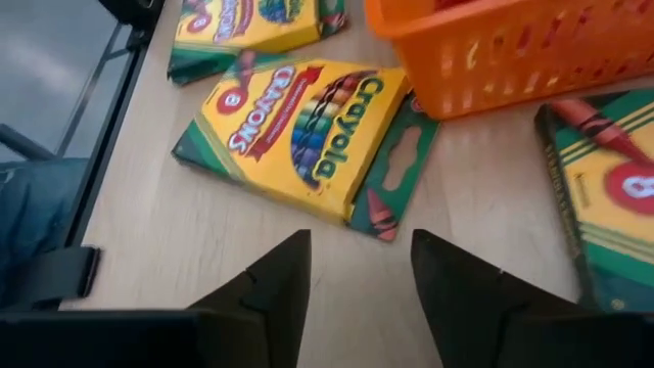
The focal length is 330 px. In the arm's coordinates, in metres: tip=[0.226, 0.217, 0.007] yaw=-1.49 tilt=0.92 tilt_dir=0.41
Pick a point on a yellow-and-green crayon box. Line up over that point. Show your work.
Yellow-and-green crayon box: at (223, 26)
Where the gripper would land: (372, 253)
Offset right in the picture ≈ -0.081 m
Offset up in the picture ≈ 0.149 m
Picture right, in the arm's axes = (cos(yaw), sin(yaw)) = (cos(-1.49), sin(-1.49)) = (0.081, -0.997)
Picture up, in the arm's axes = (-sin(yaw), cos(yaw)) = (0.997, 0.081)
Move = offset right × picture right + offset up × picture up = -0.081 × (0.081, -0.997) + 0.149 × (0.997, 0.081) = (0.142, 0.093) m
Target = tip + move = (0.226, 0.217) + (0.142, 0.093) = (0.368, 0.310) m
Distance to move = √(0.142² + 0.093²) = 0.170 m
Lined up before moving (within 0.02 m)? 0.170 ≥ 0.02, so no
